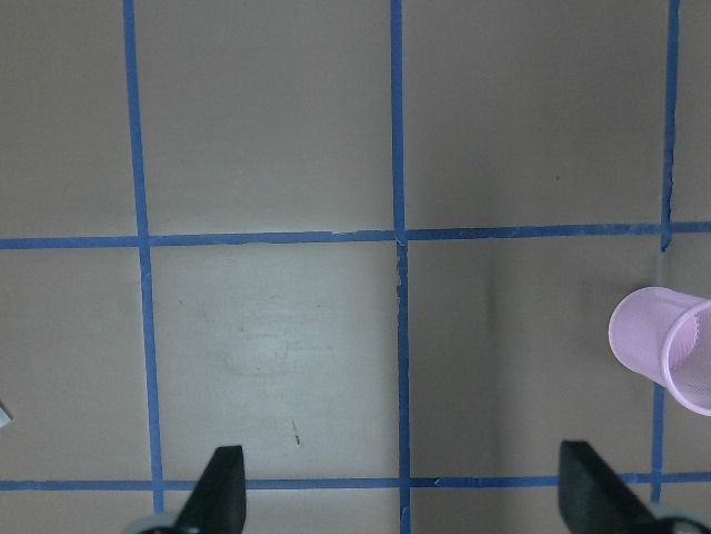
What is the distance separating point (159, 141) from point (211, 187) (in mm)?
63

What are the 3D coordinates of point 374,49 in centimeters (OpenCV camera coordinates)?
(1.5, -19.7, 46.2)

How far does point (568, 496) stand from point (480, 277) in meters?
0.35

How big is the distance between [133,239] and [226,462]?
40.0 centimetres

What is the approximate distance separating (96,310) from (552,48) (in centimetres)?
48.6

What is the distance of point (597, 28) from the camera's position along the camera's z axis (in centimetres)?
45.6

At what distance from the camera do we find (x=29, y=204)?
48.3cm

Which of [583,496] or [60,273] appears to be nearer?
[583,496]

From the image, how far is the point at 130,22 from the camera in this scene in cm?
46.5

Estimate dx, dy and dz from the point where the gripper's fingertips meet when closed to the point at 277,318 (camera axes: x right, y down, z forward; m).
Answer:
(-0.089, -0.010, 0.327)

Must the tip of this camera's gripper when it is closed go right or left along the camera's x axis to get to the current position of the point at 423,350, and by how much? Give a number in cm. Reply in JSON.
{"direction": "right", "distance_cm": 4.9}

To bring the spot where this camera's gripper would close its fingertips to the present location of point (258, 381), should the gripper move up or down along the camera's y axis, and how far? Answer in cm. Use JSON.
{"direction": "down", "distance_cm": 5.0}

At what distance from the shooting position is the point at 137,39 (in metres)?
0.47

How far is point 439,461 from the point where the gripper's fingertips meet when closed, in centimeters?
36.6

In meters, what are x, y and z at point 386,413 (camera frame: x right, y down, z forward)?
(0.026, 0.138, 0.494)

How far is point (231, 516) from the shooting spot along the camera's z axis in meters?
0.13

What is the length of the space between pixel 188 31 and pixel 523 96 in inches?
12.11

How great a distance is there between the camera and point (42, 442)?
505 millimetres

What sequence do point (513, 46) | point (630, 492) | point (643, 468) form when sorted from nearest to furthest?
point (630, 492) → point (513, 46) → point (643, 468)

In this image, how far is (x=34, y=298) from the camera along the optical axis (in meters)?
0.49

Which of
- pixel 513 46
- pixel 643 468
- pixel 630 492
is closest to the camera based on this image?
pixel 630 492

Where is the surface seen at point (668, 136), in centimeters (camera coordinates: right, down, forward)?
(27.9, -11.9, 46.3)

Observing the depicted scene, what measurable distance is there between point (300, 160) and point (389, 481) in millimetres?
317

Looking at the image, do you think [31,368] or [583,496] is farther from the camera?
[31,368]

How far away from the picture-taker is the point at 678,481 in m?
0.49

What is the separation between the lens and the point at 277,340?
49.0 centimetres

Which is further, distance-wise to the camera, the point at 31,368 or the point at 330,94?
the point at 31,368
